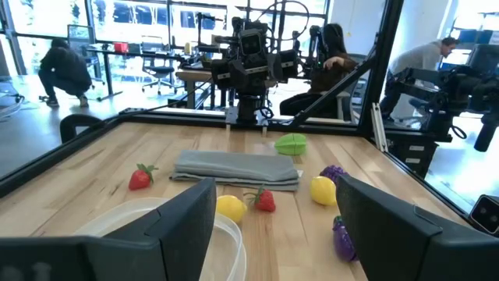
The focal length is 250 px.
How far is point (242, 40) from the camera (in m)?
0.555
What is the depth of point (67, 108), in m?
3.827
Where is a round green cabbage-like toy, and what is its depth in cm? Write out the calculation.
Location: (290, 145)
Opposite edges: (275, 144), (306, 144)
Size in pixels = 306 - 275 = 31 px
Actual size ≈ 7.2 cm
Depth = focal length × actual size / size in pixels = 250 × 7.2 / 31 = 58.1 cm
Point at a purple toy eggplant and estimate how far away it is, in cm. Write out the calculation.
Location: (344, 246)
Opposite edges: (333, 222), (349, 261)
Size in pixels = √((349 - 333)² + (261 - 222)²) = 42 px
Actual size ≈ 5.5 cm
Depth = focal length × actual size / size in pixels = 250 × 5.5 / 42 = 32.7 cm
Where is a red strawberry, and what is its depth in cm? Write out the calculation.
Location: (141, 179)
Opposite edges: (132, 175), (153, 181)
Size in pixels = √((153 - 132)² + (181 - 175)²) = 22 px
Actual size ≈ 3.5 cm
Depth = focal length × actual size / size in pixels = 250 × 3.5 / 22 = 39.8 cm
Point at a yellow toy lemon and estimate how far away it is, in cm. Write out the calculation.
Location: (323, 187)
Opposite edges: (322, 176), (323, 204)
Size in pixels = √((323 - 322)² + (204 - 176)²) = 28 px
Actual size ≈ 4.6 cm
Depth = focal length × actual size / size in pixels = 250 × 4.6 / 28 = 41.1 cm
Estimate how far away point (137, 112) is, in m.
0.766
